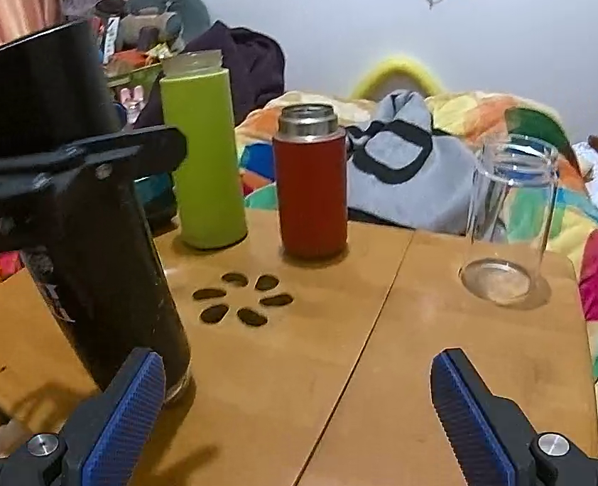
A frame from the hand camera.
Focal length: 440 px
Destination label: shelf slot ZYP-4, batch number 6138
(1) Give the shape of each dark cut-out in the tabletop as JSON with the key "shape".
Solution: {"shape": "oval"}
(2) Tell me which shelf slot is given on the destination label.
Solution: Shelf slot ZYP-4
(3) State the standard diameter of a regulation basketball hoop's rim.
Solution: A regulation basketball rim is 18 inches (about 46 cm) in diameter.
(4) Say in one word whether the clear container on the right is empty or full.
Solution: Empty
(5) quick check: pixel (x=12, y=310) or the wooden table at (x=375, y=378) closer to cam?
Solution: wooden table at (x=375, y=378)
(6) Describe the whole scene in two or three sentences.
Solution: Several tall containers stand on a light wooden table: a black one on the left, a green one, a red one with a metal neck, and a clear one on the right. Behind the table are colourful patterned bedding, a grey piece of fabric with black trim and some clutter against a pale wall. Two black gripper fingers with blue ridged pads show at the bottom edge.
